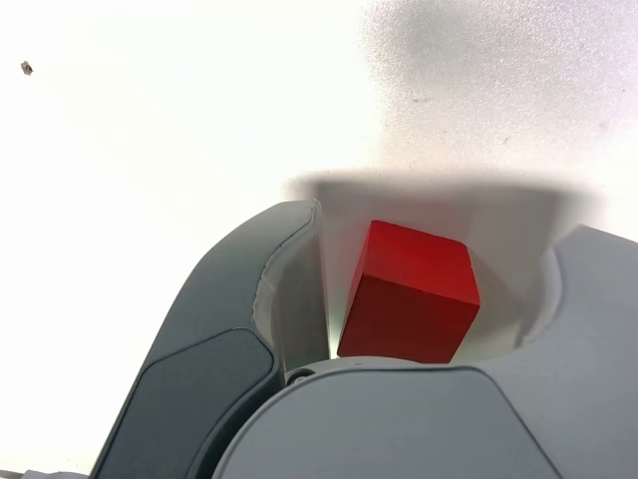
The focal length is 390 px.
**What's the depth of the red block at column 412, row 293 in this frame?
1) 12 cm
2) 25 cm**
1) 12 cm

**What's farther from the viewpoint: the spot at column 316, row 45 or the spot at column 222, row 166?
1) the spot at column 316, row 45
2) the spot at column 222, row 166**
2) the spot at column 222, row 166

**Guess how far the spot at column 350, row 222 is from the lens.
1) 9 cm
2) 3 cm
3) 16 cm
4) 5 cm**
3) 16 cm

